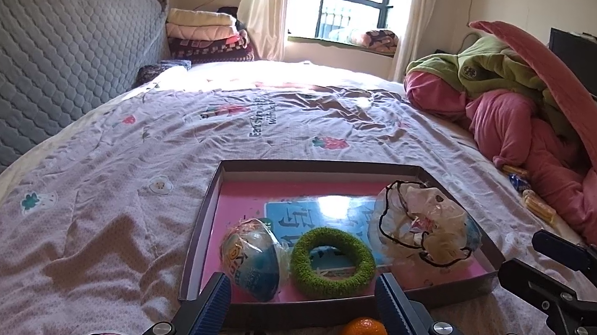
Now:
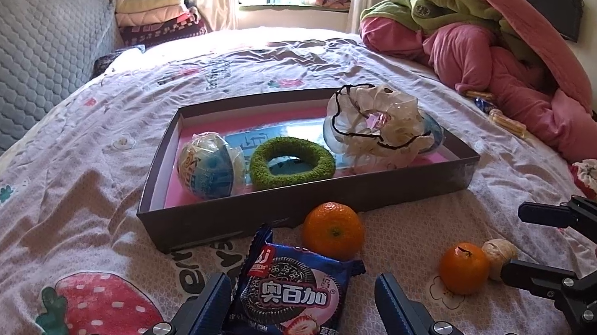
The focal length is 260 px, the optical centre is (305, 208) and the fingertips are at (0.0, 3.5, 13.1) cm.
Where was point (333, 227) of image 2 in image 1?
out of view
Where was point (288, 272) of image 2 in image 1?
out of view
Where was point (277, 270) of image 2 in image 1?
out of view
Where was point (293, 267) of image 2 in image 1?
out of view
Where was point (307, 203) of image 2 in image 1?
[344, 312]
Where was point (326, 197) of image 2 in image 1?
[363, 309]
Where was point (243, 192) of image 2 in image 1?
[286, 295]
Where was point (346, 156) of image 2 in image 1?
[386, 257]
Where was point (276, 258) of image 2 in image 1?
out of view
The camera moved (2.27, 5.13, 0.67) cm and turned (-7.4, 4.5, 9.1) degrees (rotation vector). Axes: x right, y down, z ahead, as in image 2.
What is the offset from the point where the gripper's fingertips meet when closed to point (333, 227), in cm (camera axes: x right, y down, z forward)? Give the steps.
In image 1: out of view, so can't triangulate
Depth ~ 15.5 cm
Right of the camera = (x - centre x) * depth / focal length = (333 - 305) * 15.5 / 260 = 1.7 cm
Down from the camera = (y - centre y) * depth / focal length = (227 - 208) * 15.5 / 260 = 1.1 cm
From the fingertips = (right, down, depth) - fingertips = (1.7, 1.1, 15.5) - (0.0, 3.5, 13.1) = (1.7, -2.4, 2.4) cm
Between the fingers? no
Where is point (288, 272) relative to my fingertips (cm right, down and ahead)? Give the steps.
In image 1: out of view, so can't triangulate
Depth ~ 13.3 cm
Right of the camera = (x - centre x) * depth / focal length = (288 - 305) * 13.3 / 260 = -0.9 cm
Down from the camera = (y - centre y) * depth / focal length = (272 - 208) * 13.3 / 260 = 3.3 cm
From the fingertips = (right, down, depth) - fingertips = (-0.9, 3.3, 13.3) - (0.0, 3.5, 13.1) = (-0.9, -0.2, 0.2) cm
Between the fingers? yes
